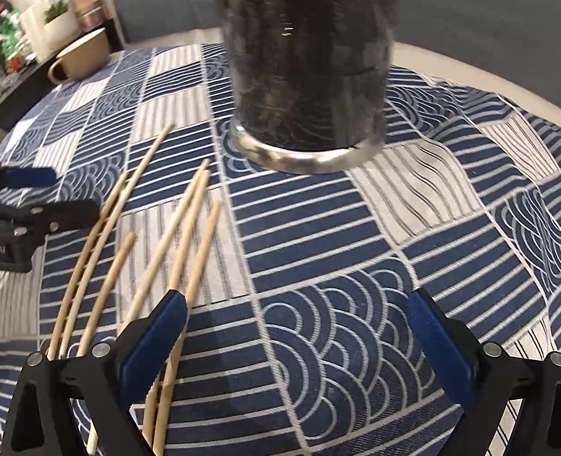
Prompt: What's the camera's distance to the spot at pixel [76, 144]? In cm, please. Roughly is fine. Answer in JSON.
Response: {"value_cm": 22}

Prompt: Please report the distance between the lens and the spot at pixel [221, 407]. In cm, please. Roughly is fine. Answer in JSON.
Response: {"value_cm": 10}

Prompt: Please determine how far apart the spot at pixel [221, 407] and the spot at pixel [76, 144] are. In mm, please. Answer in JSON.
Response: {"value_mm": 276}

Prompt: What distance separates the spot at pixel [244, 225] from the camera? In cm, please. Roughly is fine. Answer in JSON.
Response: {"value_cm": 15}

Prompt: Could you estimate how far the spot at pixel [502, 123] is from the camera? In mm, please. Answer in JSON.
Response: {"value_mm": 182}

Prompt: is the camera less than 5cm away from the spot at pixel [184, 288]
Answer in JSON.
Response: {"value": false}

